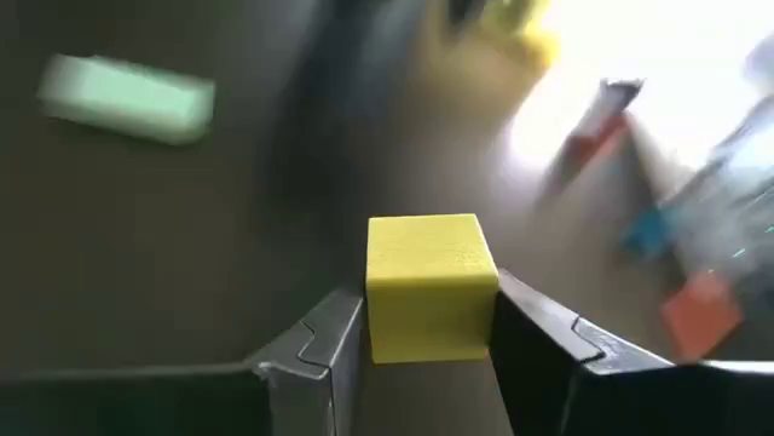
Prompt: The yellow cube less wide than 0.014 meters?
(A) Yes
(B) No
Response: (B) No

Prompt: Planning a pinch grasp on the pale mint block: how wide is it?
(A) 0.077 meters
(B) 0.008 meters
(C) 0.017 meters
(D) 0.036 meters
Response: (D) 0.036 meters

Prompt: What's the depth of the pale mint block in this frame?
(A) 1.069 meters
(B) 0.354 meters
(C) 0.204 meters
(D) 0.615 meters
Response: (C) 0.204 meters

